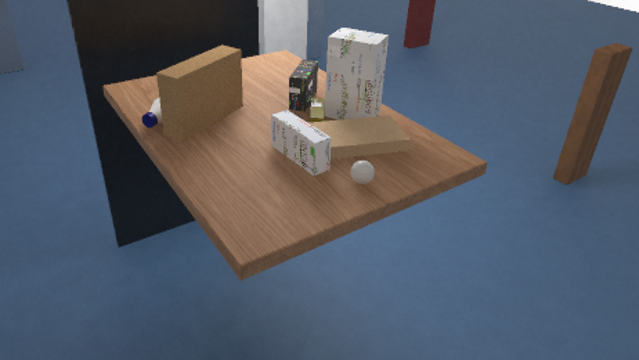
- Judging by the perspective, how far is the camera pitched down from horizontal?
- approx. 34 deg
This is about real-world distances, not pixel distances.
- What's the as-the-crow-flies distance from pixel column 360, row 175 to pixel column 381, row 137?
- approx. 0.144 m
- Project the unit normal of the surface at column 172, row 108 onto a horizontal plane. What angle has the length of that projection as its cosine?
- approx. 0 deg
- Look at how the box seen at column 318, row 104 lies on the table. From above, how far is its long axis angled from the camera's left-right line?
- approx. 90 deg
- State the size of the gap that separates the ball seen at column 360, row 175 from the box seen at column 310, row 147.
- approx. 0.046 m
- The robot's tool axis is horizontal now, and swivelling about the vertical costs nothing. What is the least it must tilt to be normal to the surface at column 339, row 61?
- approx. 0 deg
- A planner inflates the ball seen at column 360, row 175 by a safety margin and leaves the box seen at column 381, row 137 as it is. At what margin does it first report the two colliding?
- approx. 0.063 m
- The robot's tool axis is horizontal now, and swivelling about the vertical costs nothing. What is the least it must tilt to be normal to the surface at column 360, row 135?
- approx. 90 deg
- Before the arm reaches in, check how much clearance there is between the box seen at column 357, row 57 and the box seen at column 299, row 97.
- approx. 0.046 m
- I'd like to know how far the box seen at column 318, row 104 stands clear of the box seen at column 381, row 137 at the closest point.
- approx. 0.021 m
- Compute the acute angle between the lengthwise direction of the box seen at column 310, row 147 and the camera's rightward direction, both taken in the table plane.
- approx. 51 deg
